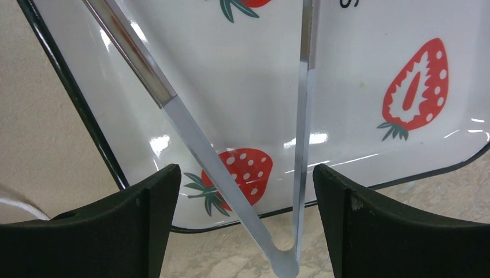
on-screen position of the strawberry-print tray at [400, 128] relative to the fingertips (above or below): Above.
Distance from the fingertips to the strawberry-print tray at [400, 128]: 115 millimeters.
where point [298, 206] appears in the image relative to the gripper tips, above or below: Below.
